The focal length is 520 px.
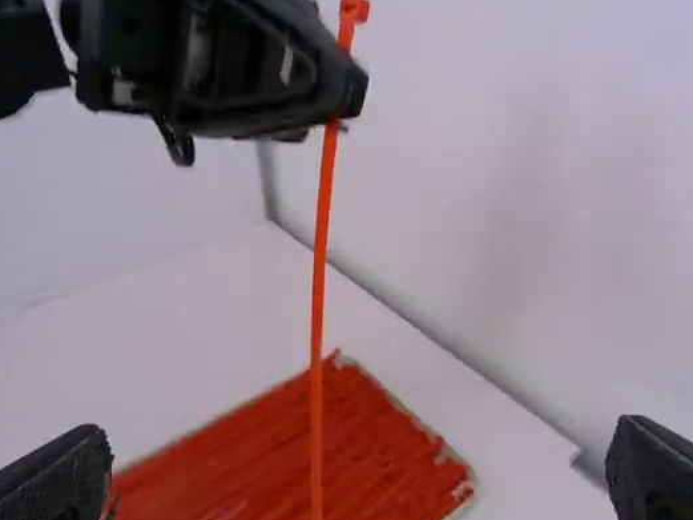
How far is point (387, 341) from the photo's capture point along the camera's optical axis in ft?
2.478

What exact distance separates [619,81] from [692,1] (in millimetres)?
78

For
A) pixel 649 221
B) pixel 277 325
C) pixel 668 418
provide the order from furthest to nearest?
pixel 277 325 → pixel 668 418 → pixel 649 221

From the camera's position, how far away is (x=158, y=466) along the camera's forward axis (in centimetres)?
57.9

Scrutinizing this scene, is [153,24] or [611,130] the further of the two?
[611,130]

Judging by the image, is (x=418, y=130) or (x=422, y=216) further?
(x=422, y=216)

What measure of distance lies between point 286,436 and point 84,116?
555 millimetres

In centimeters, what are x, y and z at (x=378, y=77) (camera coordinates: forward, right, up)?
(69.0, 4.3, 24.2)

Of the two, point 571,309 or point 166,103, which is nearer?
point 166,103

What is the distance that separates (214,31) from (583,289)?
478mm

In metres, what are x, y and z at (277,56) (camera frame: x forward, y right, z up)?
(0.201, -0.026, 0.078)

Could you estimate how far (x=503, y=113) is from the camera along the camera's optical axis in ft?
1.820

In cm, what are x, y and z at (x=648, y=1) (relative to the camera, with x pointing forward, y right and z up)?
(40.9, 24.3, 20.7)

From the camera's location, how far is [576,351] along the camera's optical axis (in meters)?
0.580

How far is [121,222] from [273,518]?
56.8 centimetres

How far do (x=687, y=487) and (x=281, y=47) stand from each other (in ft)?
0.621

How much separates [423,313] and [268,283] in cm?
26.6

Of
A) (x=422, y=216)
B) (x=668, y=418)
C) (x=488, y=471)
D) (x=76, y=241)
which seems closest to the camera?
(x=668, y=418)

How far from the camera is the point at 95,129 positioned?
2.613 ft

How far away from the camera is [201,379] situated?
697 mm

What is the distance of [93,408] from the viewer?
65.8 cm

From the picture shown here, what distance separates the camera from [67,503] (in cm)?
8.3

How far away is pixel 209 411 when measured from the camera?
0.650 meters
